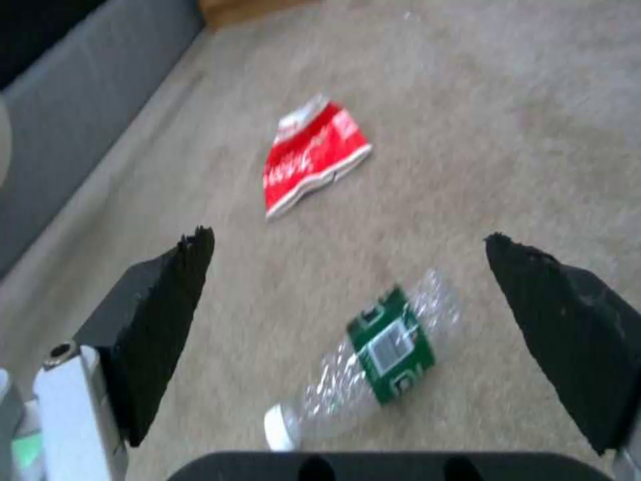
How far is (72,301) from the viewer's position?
0.54 meters

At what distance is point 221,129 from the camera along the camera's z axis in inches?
26.62

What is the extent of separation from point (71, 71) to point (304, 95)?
1.821 ft

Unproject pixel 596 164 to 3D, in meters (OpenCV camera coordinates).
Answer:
(0.294, -0.062, 0.343)

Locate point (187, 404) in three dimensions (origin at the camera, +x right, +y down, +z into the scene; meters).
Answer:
(-0.150, 0.137, 0.363)

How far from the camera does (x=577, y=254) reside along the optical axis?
0.30 metres

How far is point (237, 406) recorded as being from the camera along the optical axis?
0.34 meters

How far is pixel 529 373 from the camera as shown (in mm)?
268

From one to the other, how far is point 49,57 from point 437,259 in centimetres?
87.0

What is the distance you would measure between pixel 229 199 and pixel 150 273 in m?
0.46

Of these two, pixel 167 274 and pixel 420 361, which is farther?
pixel 420 361

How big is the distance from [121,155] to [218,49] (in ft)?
1.20

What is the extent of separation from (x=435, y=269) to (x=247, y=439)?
233mm

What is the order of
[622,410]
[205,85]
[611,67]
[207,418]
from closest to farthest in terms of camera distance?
[622,410]
[207,418]
[611,67]
[205,85]

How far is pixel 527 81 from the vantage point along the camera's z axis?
17.38 inches

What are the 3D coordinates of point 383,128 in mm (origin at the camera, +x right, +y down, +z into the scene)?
(96, -131, 497)

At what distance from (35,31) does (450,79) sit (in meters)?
0.87

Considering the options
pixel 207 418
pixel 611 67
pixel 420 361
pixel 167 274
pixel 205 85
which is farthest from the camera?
pixel 205 85

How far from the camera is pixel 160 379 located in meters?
0.09

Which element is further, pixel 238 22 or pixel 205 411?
pixel 238 22

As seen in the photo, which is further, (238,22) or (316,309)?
(238,22)

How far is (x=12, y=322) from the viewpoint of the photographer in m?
0.56

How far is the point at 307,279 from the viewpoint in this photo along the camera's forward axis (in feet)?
1.31
